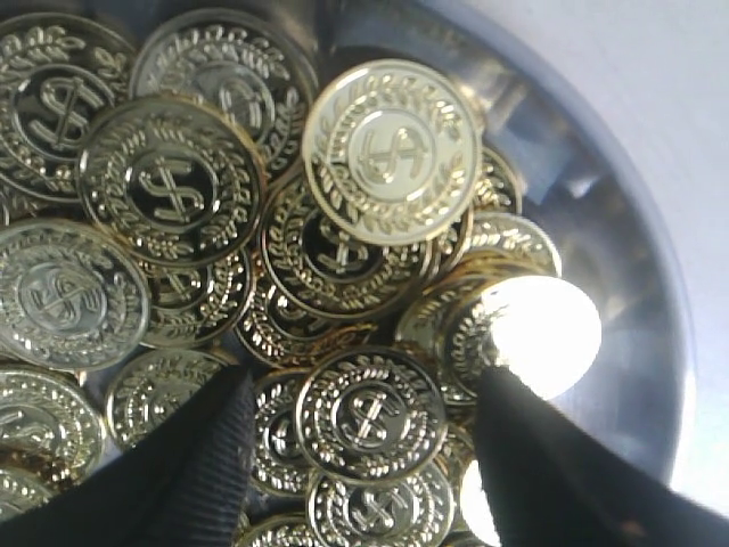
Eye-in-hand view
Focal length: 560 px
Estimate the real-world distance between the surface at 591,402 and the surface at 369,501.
A straight line from the surface at 591,402 to the surface at 369,501 would be 2.2 inches long.
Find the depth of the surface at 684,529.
In camera coordinates, the surface at 684,529 has a depth of 2.5 inches.
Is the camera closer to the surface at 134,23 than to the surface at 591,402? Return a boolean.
true
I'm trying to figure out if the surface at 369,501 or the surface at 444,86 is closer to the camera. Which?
Comparing the surface at 369,501 with the surface at 444,86, the nearer to the camera is the surface at 444,86.
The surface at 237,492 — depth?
From where the picture was taken, the surface at 237,492 is about 4.1 inches away.
